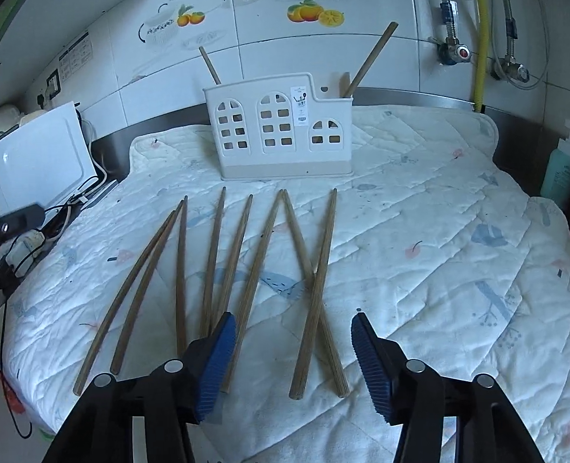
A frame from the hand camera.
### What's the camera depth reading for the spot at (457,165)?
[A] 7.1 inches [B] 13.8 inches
[B]

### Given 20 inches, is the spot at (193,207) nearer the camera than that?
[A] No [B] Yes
[B]

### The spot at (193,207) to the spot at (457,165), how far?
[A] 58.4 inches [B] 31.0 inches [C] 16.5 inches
[C]

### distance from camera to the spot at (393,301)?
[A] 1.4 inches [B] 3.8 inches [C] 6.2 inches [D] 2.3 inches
[C]

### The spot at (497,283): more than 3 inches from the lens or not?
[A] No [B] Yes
[B]

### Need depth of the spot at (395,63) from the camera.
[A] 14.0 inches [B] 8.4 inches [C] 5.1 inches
[A]

